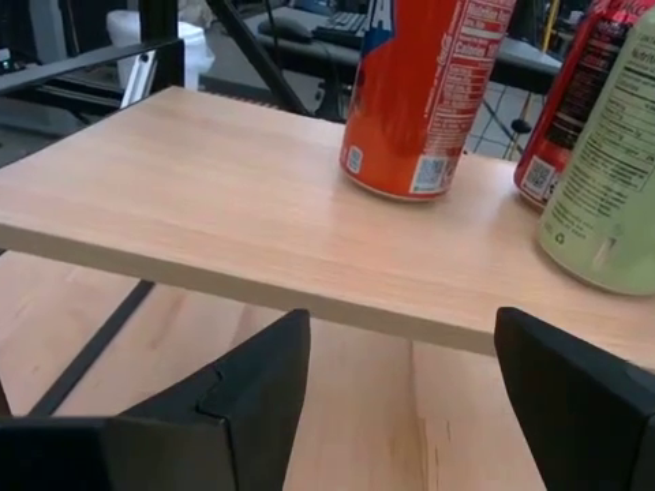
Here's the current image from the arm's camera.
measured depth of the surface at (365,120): 22.0 centimetres
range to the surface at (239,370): 7.3 centimetres
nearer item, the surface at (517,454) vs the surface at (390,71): The surface at (390,71)
